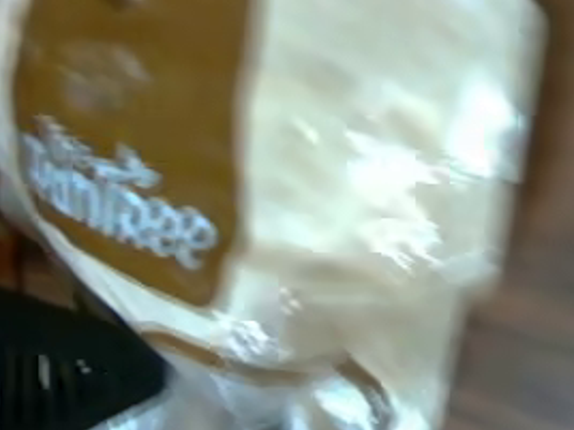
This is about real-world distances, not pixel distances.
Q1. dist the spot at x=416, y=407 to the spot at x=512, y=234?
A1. ~46 mm

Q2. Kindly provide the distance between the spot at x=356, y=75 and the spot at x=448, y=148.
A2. ~21 mm

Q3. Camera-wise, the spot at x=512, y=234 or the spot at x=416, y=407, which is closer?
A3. The spot at x=512, y=234

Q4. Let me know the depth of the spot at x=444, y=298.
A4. ~134 mm

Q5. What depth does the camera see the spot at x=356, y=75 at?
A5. ~124 mm

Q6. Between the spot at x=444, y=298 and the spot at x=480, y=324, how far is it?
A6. ~9 mm

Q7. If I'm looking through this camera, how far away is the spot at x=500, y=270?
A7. ~128 mm

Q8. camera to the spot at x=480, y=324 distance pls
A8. ~134 mm

